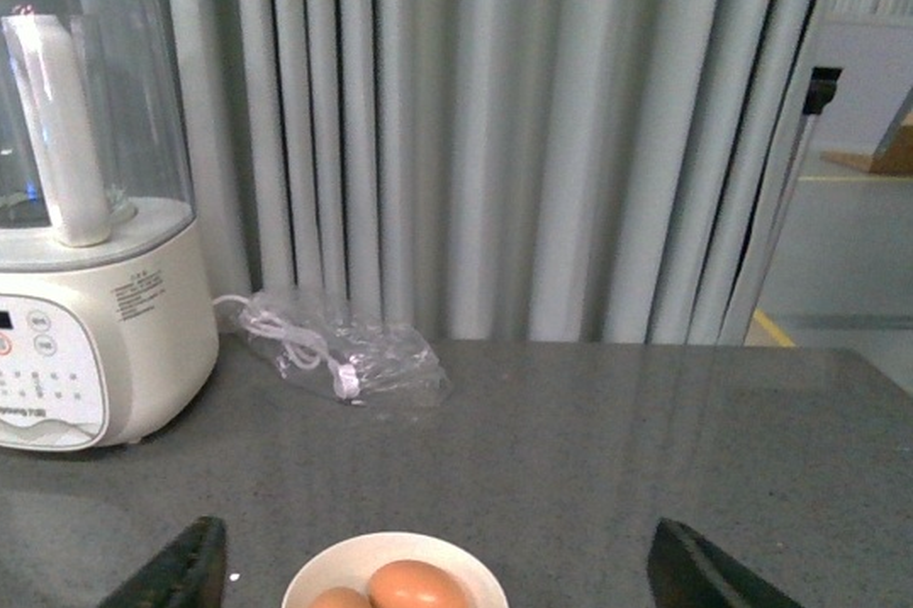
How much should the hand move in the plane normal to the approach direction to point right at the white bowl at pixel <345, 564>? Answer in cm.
2.4 centimetres left and 21.6 centimetres down.
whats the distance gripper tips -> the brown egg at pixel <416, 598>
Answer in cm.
28.4 centimetres.
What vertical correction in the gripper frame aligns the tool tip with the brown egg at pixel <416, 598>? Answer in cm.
21.4 centimetres down.
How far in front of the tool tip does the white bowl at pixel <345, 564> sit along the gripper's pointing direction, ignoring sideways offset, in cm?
21.2 centimetres.
